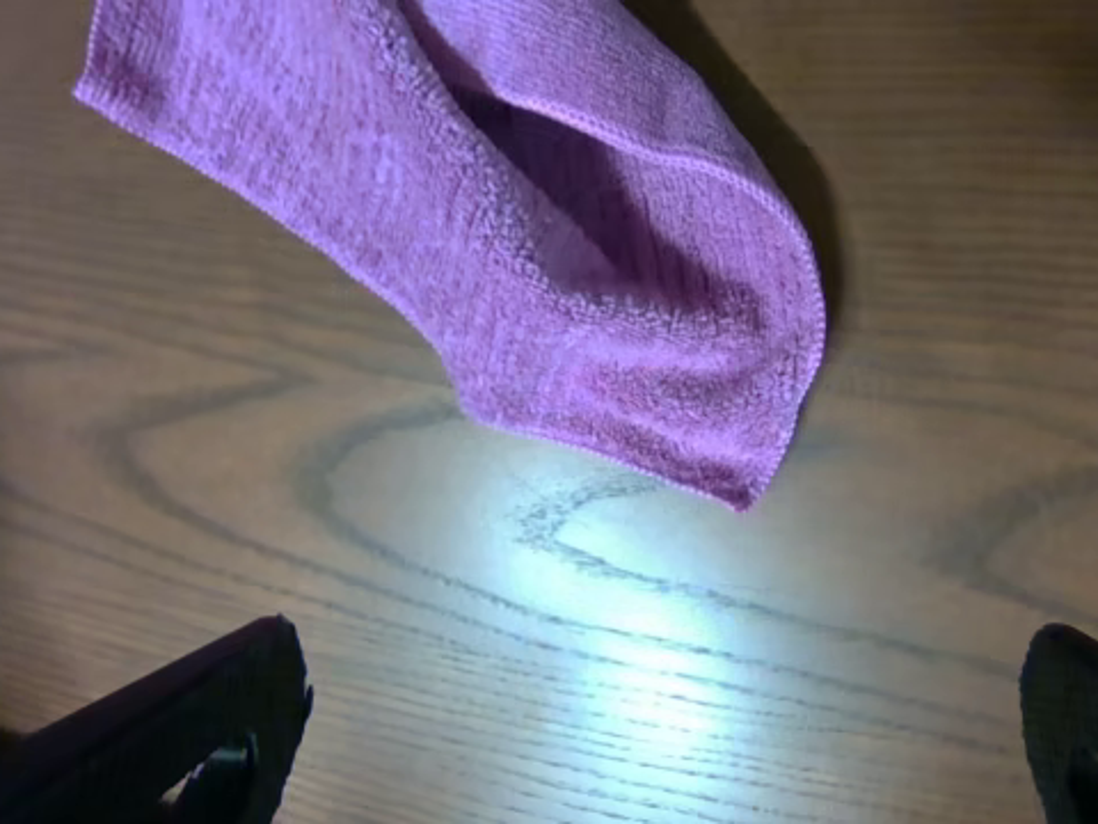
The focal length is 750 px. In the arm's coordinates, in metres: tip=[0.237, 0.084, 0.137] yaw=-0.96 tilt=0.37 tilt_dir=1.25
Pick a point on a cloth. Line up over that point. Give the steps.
Cloth: pixel (481, 140)
Going straight down, the gripper lands at: (759, 462)
Error right in the picture ≈ -0.073 m
Error up in the picture ≈ 0.093 m
Picture right, in the arm's axes = (cos(yaw), sin(yaw)) = (cos(-0.96), sin(-0.96)) = (0.574, -0.819)
Picture up, in the arm's axes = (-sin(yaw), cos(yaw)) = (0.819, 0.574)
Move = error right × picture right + error up × picture up = -0.073 × (0.574, -0.819) + 0.093 × (0.819, 0.574) = (0.034, 0.113) m
Target = tip + move = (0.237, 0.084) + (0.034, 0.113) = (0.271, 0.197) m
Distance to move = √(0.034² + 0.113²) = 0.118 m
Lined up to begin with (within 0.02 m)? 0.118 ≥ 0.02, so no
